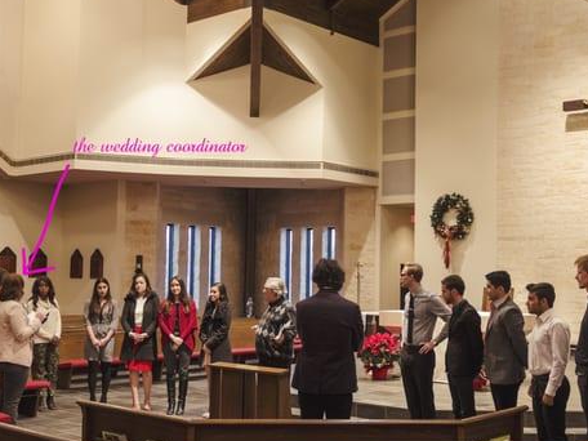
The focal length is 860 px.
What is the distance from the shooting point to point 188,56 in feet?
49.4

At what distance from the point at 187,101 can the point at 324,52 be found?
2554 millimetres

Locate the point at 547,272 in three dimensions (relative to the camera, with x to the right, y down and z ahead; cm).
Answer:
(409, 84, 1376)

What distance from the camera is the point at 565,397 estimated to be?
4852 millimetres

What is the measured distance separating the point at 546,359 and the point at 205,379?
6.86 meters

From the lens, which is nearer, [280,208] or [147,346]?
[147,346]

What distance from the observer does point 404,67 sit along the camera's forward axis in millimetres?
16028

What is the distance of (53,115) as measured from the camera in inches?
575

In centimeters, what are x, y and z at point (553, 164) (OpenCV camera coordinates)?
(421, -91, 1380)

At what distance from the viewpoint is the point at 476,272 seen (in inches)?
576

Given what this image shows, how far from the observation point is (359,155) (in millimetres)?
15794

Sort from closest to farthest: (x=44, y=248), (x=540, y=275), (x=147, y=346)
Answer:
(x=147, y=346) → (x=540, y=275) → (x=44, y=248)

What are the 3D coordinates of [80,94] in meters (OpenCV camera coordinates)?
(-3.51, -2.07, 14.27)

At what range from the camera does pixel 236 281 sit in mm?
18726

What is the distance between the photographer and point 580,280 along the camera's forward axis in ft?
15.9

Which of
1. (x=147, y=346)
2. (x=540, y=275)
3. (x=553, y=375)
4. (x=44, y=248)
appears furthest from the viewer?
(x=44, y=248)

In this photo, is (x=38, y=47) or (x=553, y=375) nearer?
(x=553, y=375)

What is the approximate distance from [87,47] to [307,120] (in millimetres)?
3891

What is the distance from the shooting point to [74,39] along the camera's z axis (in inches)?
562

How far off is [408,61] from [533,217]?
13.0 feet

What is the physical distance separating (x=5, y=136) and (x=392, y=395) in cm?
965

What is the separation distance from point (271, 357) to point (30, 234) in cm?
1077

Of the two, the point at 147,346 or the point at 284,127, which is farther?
the point at 284,127
